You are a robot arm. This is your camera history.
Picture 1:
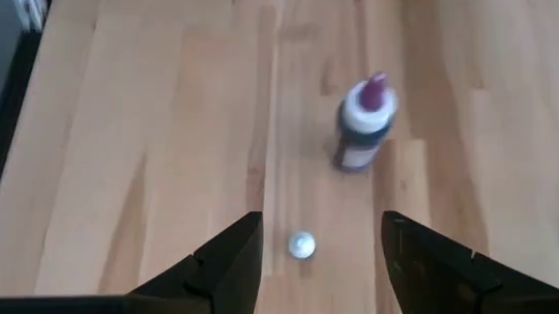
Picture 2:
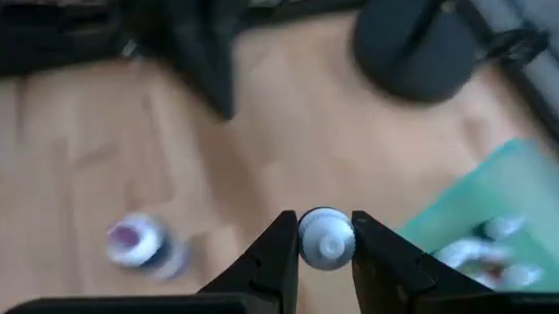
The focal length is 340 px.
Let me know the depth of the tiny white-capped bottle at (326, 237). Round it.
9 centimeters
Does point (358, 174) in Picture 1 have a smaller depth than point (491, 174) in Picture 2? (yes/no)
yes
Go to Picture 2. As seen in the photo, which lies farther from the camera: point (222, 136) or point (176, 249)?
point (222, 136)
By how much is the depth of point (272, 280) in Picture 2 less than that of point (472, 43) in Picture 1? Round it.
24 centimeters
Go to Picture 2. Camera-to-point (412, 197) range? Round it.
33 centimeters
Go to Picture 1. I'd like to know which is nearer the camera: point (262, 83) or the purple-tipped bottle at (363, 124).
the purple-tipped bottle at (363, 124)
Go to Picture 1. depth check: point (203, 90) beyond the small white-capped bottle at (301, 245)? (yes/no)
yes
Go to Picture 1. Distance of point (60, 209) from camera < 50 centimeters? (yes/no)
yes
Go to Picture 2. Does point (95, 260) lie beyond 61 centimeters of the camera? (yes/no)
no
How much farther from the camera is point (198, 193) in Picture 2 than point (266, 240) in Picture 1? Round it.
6 centimeters
